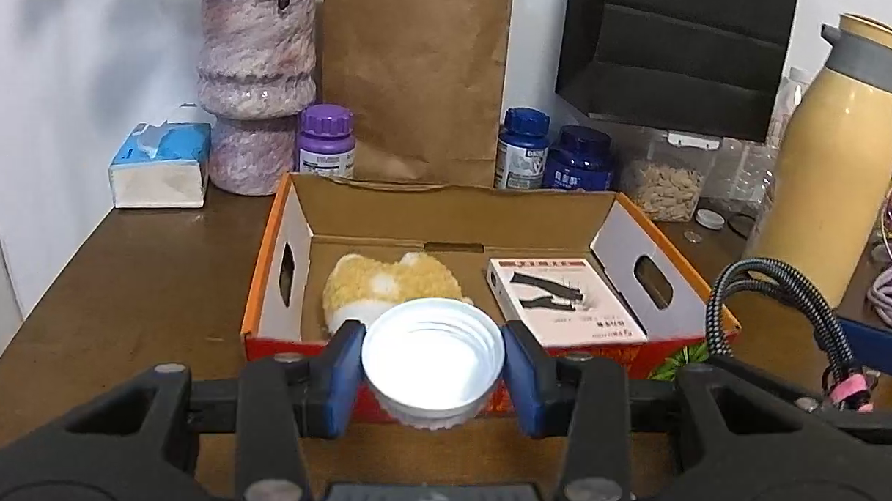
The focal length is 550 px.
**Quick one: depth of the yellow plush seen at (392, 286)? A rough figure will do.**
Approx. 0.37 meters

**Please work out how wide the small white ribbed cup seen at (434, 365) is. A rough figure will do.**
Approx. 0.04 meters

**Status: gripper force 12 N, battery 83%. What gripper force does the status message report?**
12 N

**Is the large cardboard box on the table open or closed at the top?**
The large cardboard box is open at the top.

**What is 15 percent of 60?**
It is 9.

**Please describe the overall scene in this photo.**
A gripper holds a round white object in front of a brown table. Behind it is an open cardboard box with a fluffy tan and white toy and a small printed box inside. Bottles, a tissue pack, a brown paper bag and a yellow pitcher stand around the back and sides of the table.

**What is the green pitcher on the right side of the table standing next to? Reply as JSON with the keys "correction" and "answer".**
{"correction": "The pitcher on the right is pale yellow, not green.", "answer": "It stands near a coiled black cable."}

